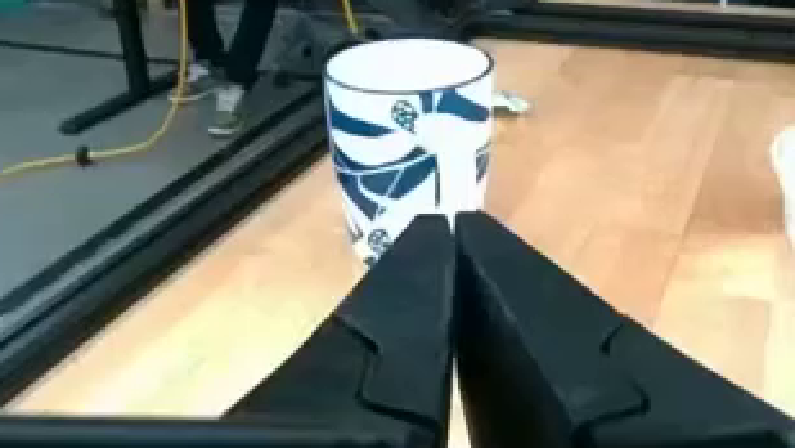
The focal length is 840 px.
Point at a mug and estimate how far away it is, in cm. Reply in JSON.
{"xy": [407, 140], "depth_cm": 38.9}
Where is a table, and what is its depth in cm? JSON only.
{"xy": [636, 191], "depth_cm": 50.5}
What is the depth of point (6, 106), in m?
3.31
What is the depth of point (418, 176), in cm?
39.8
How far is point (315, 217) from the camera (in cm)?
49.7
